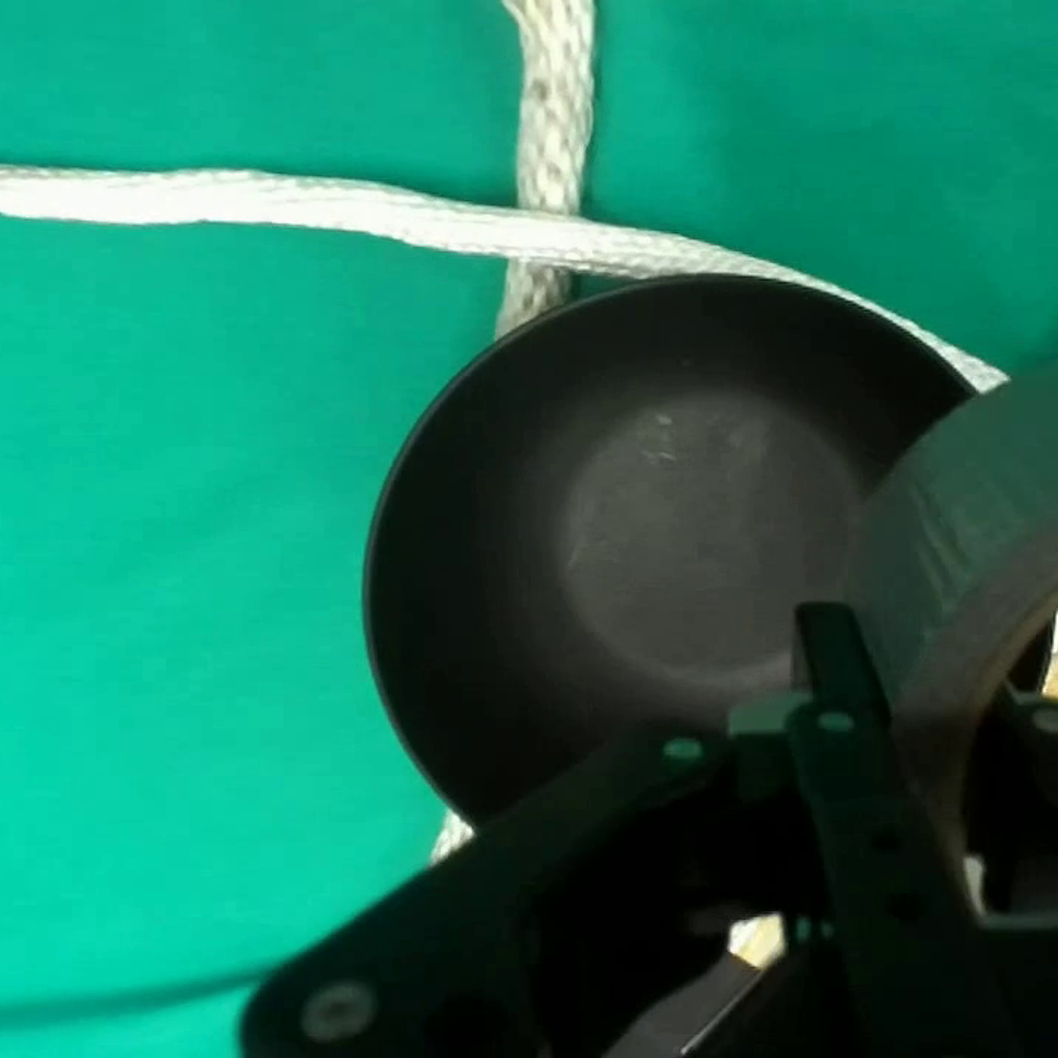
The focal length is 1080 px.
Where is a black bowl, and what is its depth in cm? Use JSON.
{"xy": [647, 457], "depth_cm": 31.2}
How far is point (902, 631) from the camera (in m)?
0.138
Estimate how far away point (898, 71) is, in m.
0.280
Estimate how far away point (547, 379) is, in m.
0.274
